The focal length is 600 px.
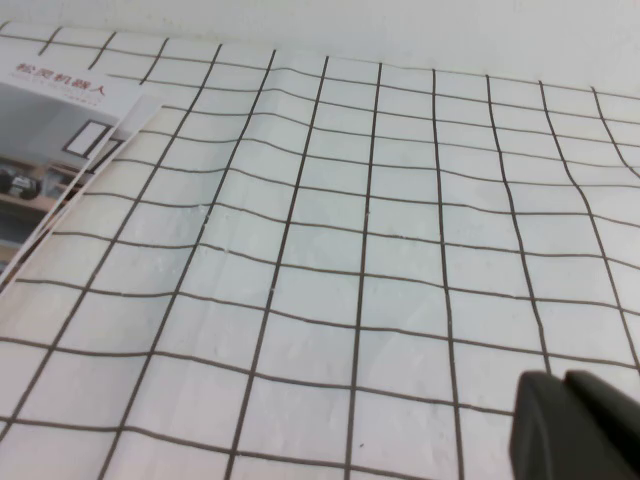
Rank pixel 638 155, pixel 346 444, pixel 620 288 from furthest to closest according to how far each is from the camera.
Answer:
1. pixel 638 155
2. pixel 620 288
3. pixel 346 444

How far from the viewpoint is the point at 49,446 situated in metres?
0.248

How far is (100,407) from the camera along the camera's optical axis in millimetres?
263

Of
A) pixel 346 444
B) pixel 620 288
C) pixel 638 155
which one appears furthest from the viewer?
pixel 638 155

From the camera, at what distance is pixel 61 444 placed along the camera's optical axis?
0.818ft

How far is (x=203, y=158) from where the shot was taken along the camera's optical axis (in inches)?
16.11

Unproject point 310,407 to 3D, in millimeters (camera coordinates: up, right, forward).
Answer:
(-70, -3, 274)

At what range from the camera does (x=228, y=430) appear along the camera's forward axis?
26.1 centimetres

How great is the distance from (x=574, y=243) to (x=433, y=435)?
174mm

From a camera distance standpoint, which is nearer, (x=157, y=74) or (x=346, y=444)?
(x=346, y=444)

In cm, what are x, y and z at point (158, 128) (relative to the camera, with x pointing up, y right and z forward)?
(8.8, -11.2, 43.0)

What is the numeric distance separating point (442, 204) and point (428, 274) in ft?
0.229

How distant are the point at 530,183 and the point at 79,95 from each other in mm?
322

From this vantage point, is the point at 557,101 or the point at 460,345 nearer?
the point at 460,345

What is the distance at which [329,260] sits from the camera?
0.347 m

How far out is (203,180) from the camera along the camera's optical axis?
15.37 inches

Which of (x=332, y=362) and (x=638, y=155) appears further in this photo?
(x=638, y=155)

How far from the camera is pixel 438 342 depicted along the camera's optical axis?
0.310 meters

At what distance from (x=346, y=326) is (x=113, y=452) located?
12.4 centimetres

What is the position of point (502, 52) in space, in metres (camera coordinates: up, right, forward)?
(0.175, 0.161, 0.533)

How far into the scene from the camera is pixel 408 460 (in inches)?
10.24

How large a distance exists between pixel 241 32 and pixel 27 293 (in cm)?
32.0

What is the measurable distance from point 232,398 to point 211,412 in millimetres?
11
